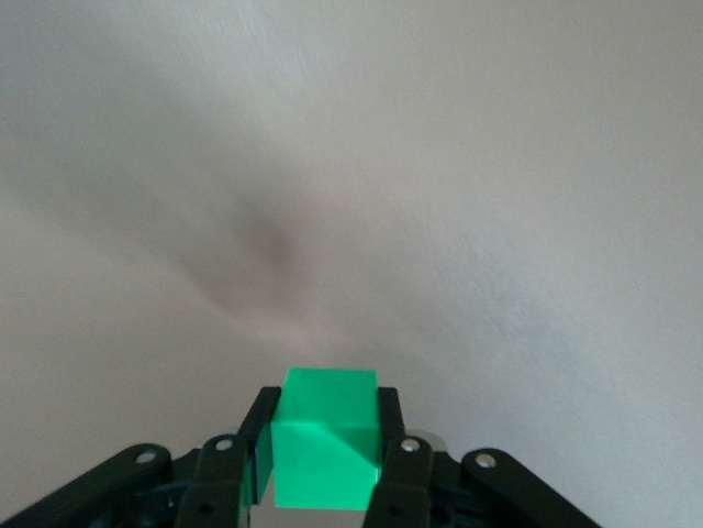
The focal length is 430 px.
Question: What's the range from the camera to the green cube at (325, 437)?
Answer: 12.6 centimetres

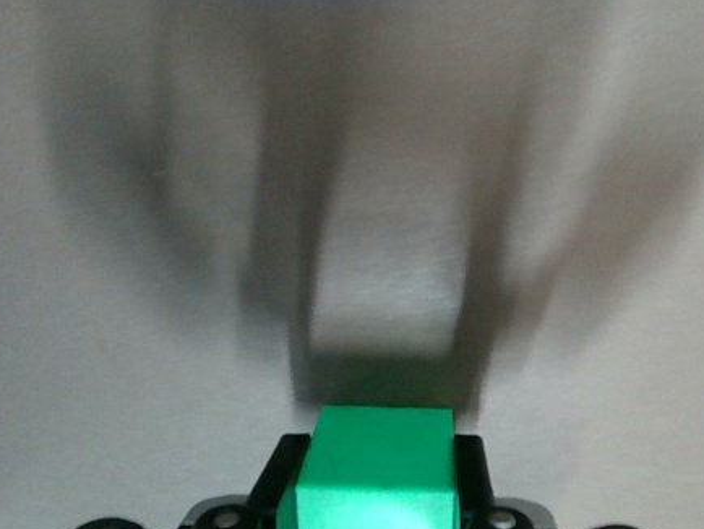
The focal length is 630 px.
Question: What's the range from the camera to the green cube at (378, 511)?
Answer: 12.8 centimetres

